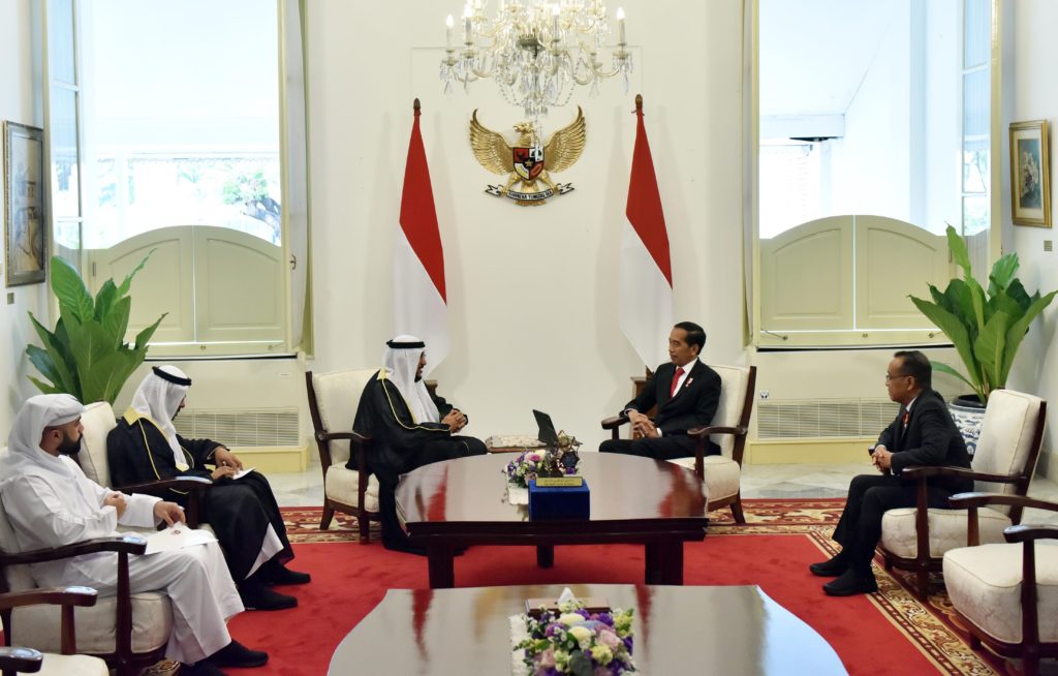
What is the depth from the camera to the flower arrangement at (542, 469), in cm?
484.4
